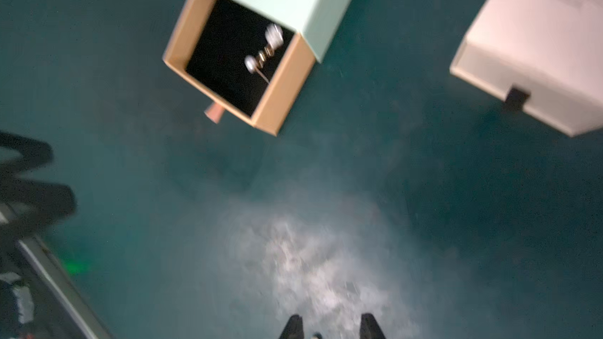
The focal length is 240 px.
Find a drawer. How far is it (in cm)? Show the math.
Position in the image: (218, 33)
Endpoints: (174, 28), (299, 91)
Size in the image = sqrt((299 - 174)**2 + (91 - 28)**2) = 140 px
True size ~ 10.3 cm
Depth = focal length * true size / size in the image = 240 * 10.3 / 140 = 17.7 cm
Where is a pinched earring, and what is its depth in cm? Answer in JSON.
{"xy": [254, 63], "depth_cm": 18.1}
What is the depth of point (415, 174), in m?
0.167
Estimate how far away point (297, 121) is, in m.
0.190
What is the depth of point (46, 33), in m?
0.271
